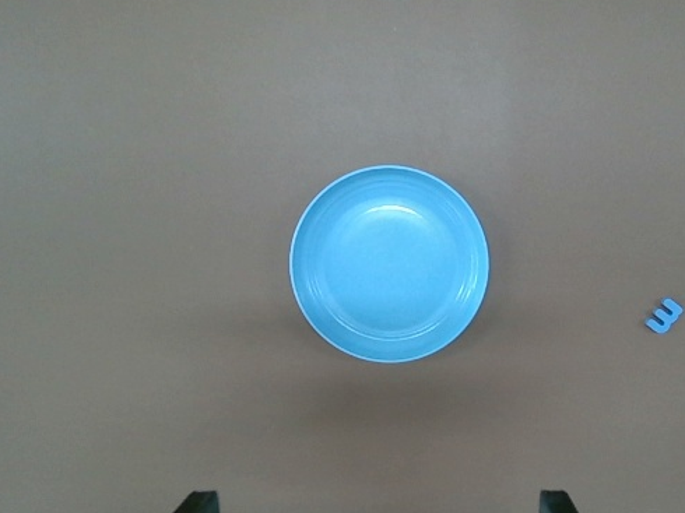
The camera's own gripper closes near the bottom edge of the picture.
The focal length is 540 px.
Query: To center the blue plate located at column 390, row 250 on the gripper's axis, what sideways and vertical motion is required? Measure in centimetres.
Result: 1.6 to the left / 7.6 up
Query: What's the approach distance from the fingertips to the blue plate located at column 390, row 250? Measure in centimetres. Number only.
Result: 39.8
